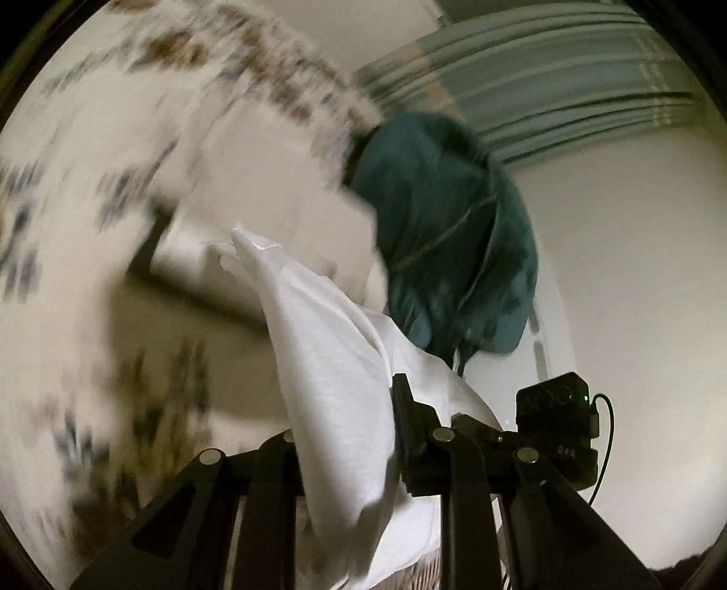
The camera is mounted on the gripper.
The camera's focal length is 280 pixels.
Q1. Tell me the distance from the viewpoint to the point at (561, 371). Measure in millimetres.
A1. Maybe 825 millimetres.

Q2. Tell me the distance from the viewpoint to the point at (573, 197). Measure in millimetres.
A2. Maybe 1032 millimetres.

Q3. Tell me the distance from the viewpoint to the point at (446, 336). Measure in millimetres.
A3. Maybe 758 millimetres.

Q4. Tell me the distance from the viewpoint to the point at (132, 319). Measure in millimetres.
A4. Maybe 218 millimetres.

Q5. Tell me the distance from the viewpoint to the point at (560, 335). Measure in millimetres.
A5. Maybe 880 millimetres.

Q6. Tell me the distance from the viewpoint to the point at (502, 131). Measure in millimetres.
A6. Maybe 1094 millimetres.

